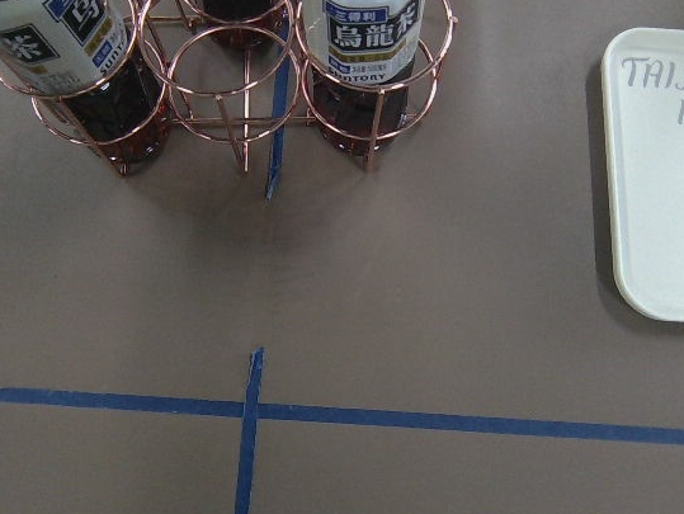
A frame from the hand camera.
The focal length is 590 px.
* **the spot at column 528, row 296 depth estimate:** 40.6 cm
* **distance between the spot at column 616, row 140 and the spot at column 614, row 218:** 6.1 cm
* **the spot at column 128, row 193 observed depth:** 42.4 cm
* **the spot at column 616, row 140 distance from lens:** 43.2 cm
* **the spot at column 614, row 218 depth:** 41.6 cm
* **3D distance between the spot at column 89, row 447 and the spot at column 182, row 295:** 11.4 cm
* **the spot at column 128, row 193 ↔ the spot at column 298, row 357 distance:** 17.1 cm
